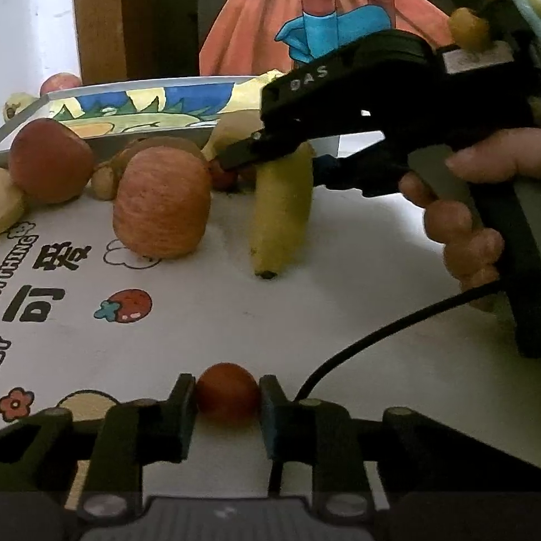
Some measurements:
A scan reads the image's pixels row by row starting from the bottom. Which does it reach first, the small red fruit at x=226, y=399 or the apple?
The small red fruit.
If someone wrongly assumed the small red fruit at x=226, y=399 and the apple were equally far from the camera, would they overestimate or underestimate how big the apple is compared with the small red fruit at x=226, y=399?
Underestimate.
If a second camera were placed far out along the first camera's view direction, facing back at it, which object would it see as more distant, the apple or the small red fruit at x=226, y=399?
The small red fruit.
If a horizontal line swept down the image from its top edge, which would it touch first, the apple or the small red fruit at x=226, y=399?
The apple.
